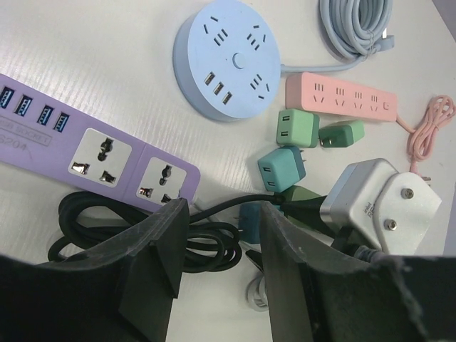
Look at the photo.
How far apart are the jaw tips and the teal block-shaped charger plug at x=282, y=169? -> 168 millimeters.
